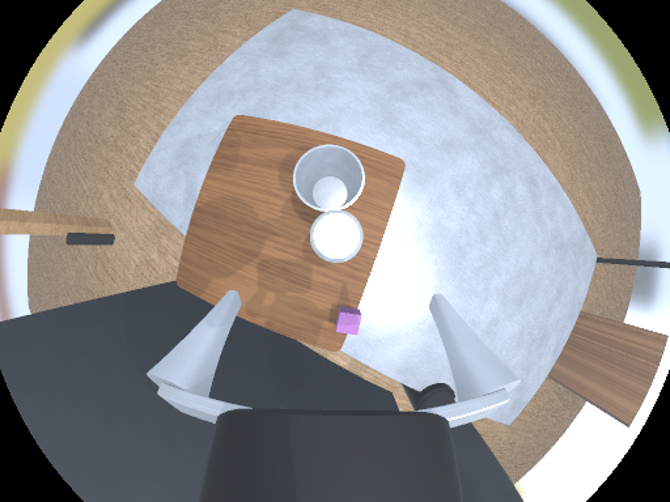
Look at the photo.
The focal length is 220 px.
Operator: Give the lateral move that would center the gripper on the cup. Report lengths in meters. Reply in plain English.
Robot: Approximately 0.013 m left.
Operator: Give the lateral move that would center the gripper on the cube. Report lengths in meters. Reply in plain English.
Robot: Approximately 0.019 m right.
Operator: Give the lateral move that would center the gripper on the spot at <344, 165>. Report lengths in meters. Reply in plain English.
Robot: Approximately 0.010 m right.
